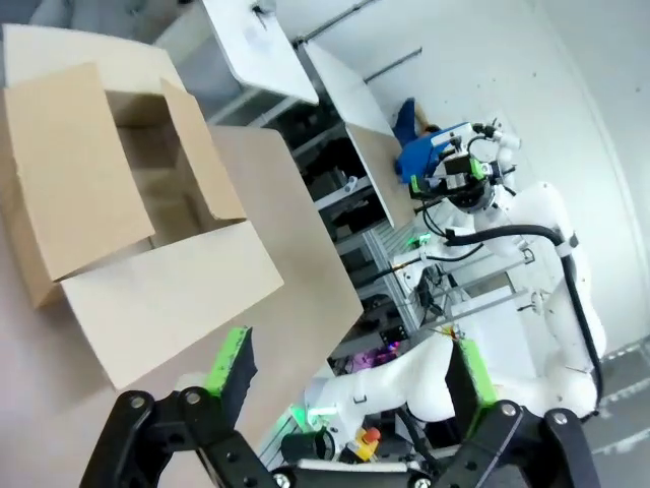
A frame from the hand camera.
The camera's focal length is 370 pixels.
Prompt: Is the box @ (123, 203) or is the spot at (272, 42) the farther one from the camera?
Response: spot at (272, 42)

Prompt: Next, the distance between the spot at (584, 147) and the box @ (123, 203). In inches, please. Number only.
Response: 138.4

Prompt: Is the spot at (606, 182) more than 50 inches from where the picture was taken? Return a boolean.
Response: true

Prompt: What distance is the spot at (78, 408) from the camera at, in inches? Number only.
Response: 13.4

Prompt: Is the camera more than 20 inches away from the spot at (268, 69)? Return a boolean.
Response: true

